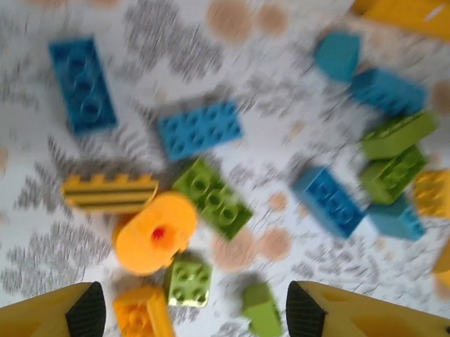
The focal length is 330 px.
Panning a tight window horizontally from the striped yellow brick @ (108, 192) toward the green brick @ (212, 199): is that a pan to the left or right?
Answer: Right.
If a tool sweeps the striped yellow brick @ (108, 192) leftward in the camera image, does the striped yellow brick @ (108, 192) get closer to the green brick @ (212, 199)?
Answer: No.
